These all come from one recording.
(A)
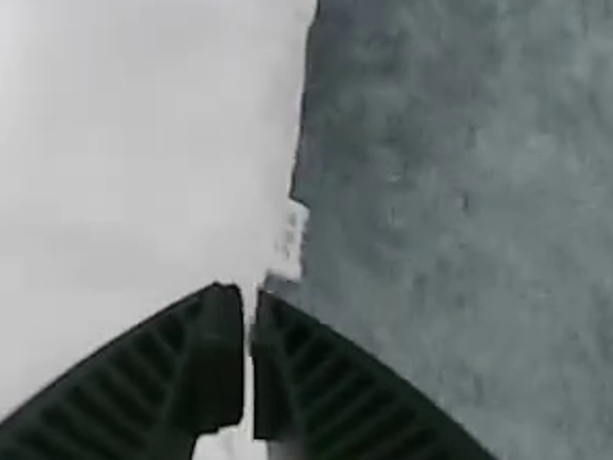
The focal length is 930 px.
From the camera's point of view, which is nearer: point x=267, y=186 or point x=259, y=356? Point x=259, y=356.
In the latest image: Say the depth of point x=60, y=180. 16.4 centimeters.
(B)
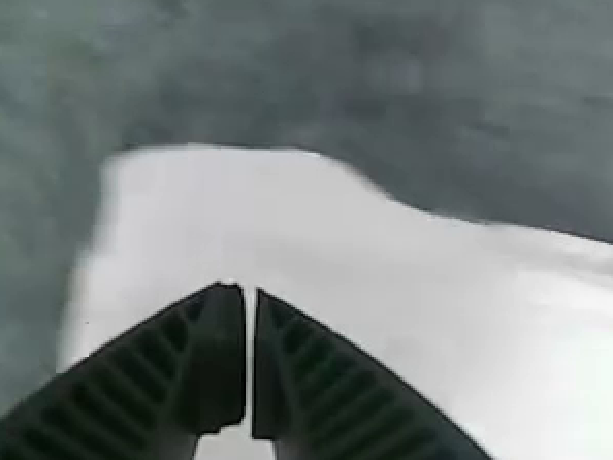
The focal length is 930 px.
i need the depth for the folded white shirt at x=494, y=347 18.9 centimeters.
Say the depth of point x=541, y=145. 20.0 centimeters.
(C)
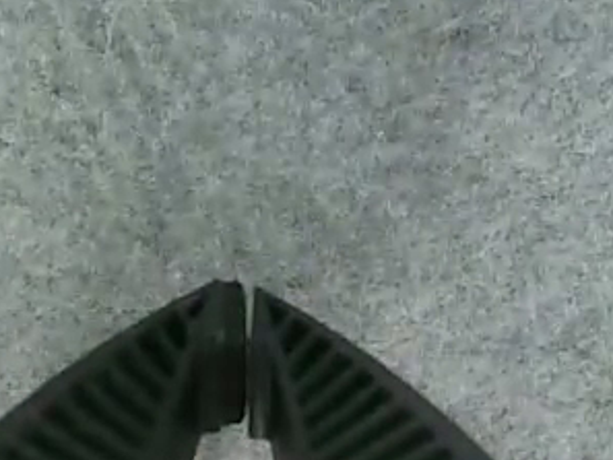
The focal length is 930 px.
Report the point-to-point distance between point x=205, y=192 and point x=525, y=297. 9.3 centimeters.
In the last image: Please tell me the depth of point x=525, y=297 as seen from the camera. 25.9 centimeters.
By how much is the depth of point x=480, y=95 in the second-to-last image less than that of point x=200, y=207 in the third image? 4.7 centimeters.
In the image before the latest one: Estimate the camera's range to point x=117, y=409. 10.8 centimeters.
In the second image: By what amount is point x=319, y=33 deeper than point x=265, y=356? 7.0 centimeters.
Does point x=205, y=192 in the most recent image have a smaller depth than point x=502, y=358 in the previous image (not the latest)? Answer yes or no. No.
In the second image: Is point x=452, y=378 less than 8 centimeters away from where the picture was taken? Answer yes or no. No.
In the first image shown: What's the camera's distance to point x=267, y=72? 17.7 centimeters.
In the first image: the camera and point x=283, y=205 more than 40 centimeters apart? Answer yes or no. No.
